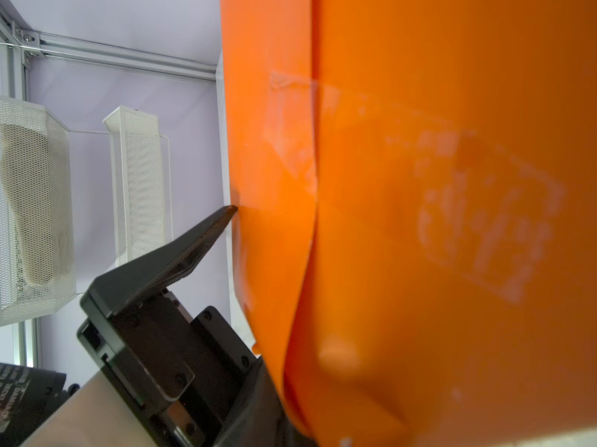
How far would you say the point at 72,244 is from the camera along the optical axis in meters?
0.470

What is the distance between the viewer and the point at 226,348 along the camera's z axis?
169 millimetres

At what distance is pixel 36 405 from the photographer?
138mm

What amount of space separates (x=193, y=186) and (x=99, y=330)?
1.733ft

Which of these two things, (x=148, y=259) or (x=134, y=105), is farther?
(x=134, y=105)

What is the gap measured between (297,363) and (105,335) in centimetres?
11.2

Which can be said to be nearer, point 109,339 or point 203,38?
point 109,339

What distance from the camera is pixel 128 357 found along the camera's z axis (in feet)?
0.393

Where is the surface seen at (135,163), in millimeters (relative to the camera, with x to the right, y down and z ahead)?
(-292, -100, 428)

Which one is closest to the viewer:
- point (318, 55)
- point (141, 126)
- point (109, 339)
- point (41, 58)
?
point (318, 55)

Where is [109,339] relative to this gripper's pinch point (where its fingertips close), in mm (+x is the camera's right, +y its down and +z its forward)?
(-87, 6, 25)

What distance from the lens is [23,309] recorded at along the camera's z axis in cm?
36.4

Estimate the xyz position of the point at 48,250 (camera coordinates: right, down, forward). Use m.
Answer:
(-0.413, 0.042, 0.389)

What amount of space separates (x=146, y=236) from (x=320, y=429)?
1.586 feet

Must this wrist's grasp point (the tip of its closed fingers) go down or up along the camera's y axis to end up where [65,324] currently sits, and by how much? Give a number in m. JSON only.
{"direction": "down", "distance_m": 0.149}

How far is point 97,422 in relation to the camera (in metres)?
0.106

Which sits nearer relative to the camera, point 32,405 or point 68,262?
point 32,405

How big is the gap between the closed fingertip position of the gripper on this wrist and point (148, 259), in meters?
0.084

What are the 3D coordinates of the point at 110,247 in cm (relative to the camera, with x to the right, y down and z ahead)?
(-41.1, 4.9, 52.4)

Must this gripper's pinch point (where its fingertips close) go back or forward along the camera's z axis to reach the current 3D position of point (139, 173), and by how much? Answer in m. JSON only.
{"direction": "forward", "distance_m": 0.340}

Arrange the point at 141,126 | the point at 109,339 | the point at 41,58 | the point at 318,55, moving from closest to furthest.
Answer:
the point at 318,55
the point at 109,339
the point at 141,126
the point at 41,58

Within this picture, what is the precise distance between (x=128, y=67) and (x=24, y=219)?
0.377 metres

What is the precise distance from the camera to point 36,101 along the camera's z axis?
473mm

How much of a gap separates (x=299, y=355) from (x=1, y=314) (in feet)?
1.712

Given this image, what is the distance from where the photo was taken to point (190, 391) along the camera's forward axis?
0.467ft

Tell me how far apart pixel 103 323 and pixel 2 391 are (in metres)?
0.080

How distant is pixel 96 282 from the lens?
0.405 feet
